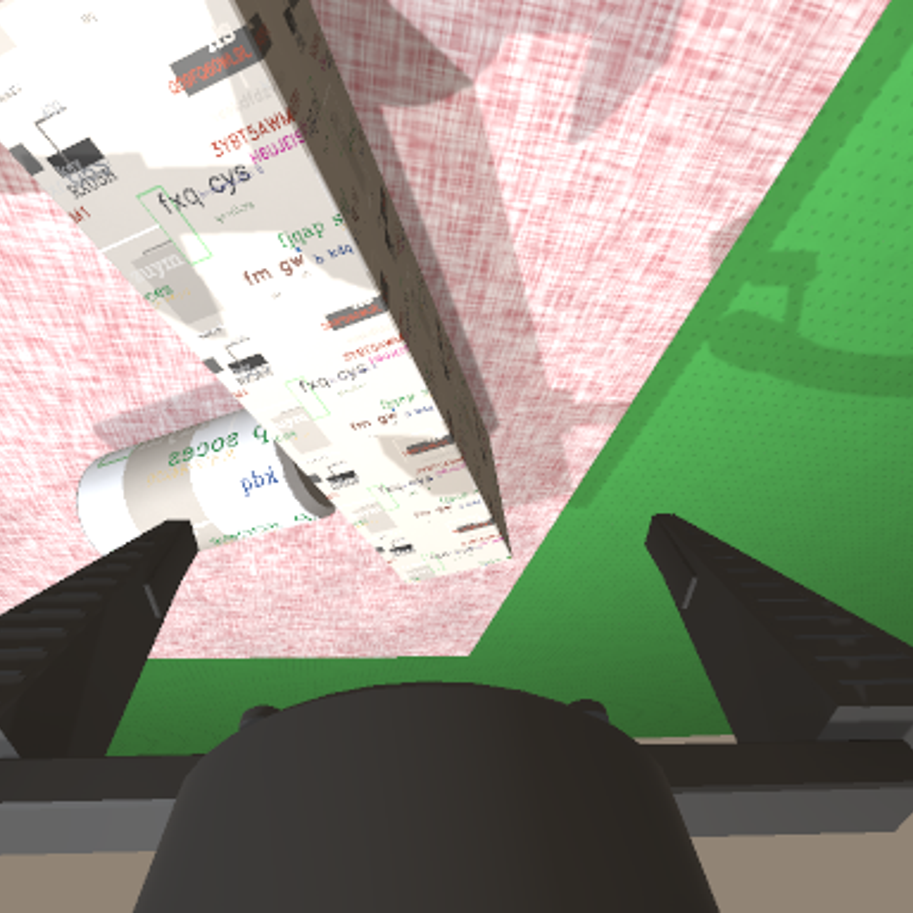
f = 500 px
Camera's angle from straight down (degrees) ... 50
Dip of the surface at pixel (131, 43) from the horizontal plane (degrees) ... 0
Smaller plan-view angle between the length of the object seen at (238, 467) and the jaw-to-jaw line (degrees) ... 20
